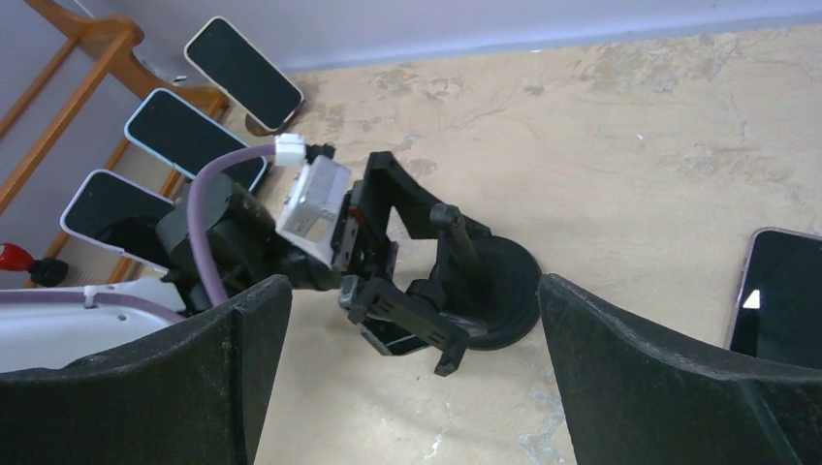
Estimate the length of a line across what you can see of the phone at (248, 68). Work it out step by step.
Real size ≈ 7.4 cm
Opposite edges: (226, 94), (262, 54)
Apparent size = √((262 − 226)² + (94 − 54)²) = 54 px
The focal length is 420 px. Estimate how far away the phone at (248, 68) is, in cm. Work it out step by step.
Distance from the camera = focal length × real size / apparent size = 420 × 7.4 / 54 = 57.6 cm
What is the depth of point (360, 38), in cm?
62.7
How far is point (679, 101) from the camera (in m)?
0.436
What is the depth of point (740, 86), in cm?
42.1
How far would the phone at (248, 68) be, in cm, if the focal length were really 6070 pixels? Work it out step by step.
Distance from the camera = focal length × real size / apparent size = 6070 × 7.4 / 54 = 831.8 cm
